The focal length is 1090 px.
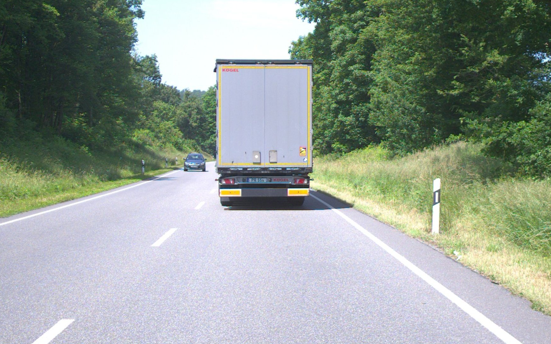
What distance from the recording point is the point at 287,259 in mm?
15566

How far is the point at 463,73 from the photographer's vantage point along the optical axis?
53.1m

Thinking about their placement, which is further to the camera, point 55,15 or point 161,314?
point 55,15

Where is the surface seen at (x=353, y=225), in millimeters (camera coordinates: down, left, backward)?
(1124, -1649, -22885)

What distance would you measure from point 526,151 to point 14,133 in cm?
4171

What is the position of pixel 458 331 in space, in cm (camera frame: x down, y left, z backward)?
(136, -157, -932)

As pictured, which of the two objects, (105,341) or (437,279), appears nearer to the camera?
(105,341)

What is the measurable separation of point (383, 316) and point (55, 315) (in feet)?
10.2

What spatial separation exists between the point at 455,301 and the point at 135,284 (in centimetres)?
376

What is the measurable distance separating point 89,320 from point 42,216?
54.4 ft

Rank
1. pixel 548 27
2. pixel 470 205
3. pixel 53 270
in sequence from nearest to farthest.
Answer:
1. pixel 53 270
2. pixel 470 205
3. pixel 548 27

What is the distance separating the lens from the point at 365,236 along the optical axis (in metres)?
19.8

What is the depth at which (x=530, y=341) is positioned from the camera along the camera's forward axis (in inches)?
348

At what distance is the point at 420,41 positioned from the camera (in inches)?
2034

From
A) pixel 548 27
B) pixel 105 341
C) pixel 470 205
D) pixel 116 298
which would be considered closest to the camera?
pixel 105 341

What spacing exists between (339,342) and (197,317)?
6.19 ft

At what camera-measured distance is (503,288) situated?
40.1 feet

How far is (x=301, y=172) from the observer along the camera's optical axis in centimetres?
2775

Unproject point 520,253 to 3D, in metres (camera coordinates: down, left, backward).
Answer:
(1.23, -3.71, -16.44)

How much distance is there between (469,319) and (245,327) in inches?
84.6

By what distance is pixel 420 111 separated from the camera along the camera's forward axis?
5298 cm

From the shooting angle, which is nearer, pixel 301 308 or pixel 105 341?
pixel 105 341

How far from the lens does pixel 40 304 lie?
10.9 meters
